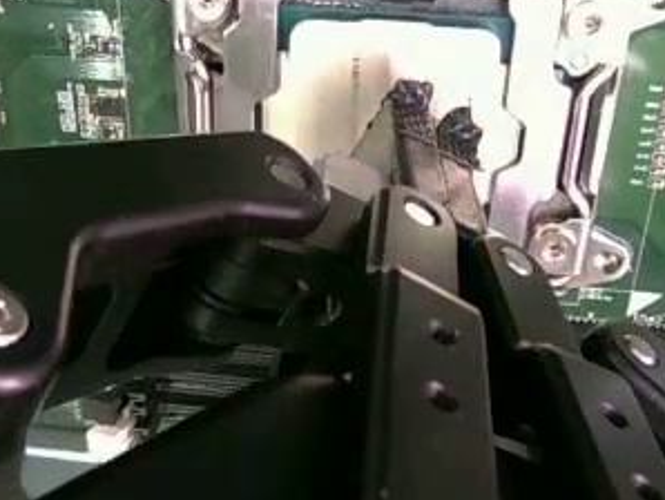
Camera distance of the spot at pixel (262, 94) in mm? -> 167 millimetres
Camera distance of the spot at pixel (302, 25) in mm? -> 159 millimetres
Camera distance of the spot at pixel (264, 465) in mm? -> 77 millimetres
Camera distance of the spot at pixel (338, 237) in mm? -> 116 millimetres
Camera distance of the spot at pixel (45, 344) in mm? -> 73 millimetres
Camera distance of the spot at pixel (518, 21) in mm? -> 154 millimetres
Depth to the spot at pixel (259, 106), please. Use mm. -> 169 millimetres
